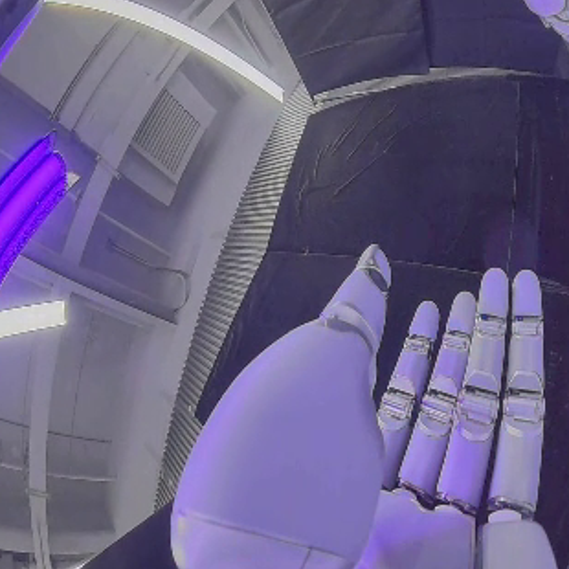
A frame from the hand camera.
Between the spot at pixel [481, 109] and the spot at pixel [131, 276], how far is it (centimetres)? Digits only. 229.7
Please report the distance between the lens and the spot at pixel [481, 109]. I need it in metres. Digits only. 0.677
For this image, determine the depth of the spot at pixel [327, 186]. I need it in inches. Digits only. 43.4
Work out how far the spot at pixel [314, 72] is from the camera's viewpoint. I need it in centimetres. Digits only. 121.1
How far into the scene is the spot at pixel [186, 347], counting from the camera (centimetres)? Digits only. 167.9
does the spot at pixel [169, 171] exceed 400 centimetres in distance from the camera no
